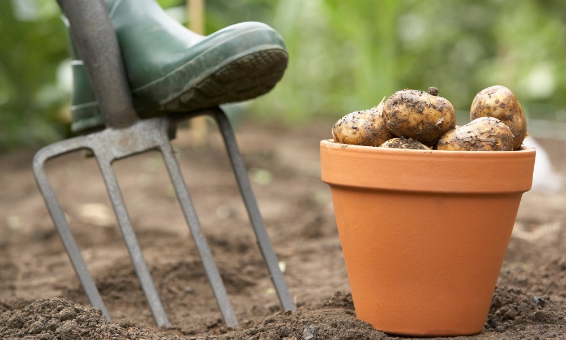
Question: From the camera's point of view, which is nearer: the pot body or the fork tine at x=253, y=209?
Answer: The pot body

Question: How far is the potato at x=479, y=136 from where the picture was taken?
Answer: 666 millimetres

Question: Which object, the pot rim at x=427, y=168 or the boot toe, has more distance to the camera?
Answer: The boot toe

